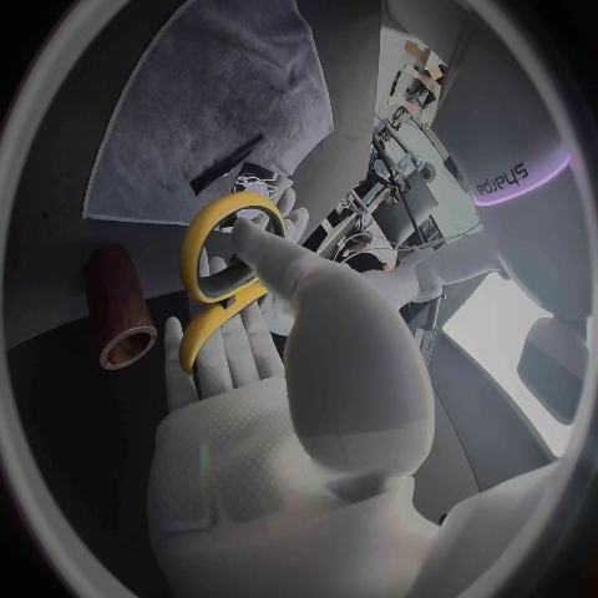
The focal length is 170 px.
| spatial distance the surface at (x=312, y=151) to the surface at (x=244, y=125) | 0.194 m |
| the surface at (x=223, y=142) distance from viewpoint | 0.179 m |
| the surface at (x=283, y=162) camera depth | 0.293 m |
| extra camera distance the surface at (x=312, y=151) compared to the surface at (x=244, y=125) | 0.143 m |
| the surface at (x=315, y=172) z-depth | 0.399 m |
| the surface at (x=165, y=198) camera distance | 0.170 m |
